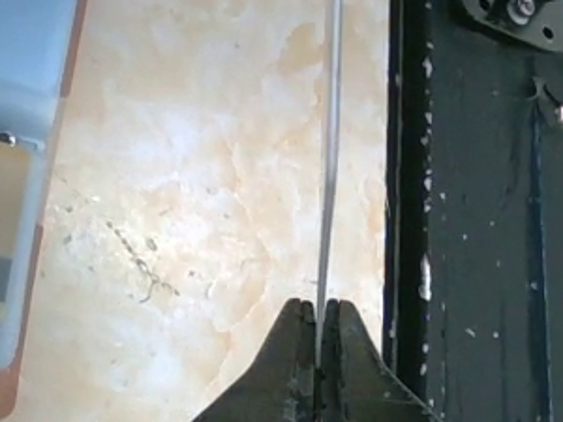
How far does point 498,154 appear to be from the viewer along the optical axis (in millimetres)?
355

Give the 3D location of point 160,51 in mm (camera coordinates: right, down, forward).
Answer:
(-42, -56, 286)

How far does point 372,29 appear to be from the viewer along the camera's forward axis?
1.119 ft

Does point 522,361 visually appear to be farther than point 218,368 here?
Yes

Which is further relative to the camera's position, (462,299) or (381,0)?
(381,0)

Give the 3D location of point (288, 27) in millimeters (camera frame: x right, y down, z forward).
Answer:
(3, -72, 318)

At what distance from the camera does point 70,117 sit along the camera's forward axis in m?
0.263

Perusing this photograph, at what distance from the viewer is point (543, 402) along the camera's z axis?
1.079 feet

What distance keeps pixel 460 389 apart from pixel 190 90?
152 millimetres

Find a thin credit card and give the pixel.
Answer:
[334, 105]

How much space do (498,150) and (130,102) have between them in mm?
167

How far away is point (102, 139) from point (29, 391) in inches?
3.24

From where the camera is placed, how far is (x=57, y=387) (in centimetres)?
23.8

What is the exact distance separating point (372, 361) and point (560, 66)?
31.8cm

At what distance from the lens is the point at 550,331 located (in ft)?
1.111

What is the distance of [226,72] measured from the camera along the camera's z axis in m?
0.297

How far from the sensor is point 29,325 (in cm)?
23.9

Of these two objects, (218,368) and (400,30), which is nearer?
(218,368)
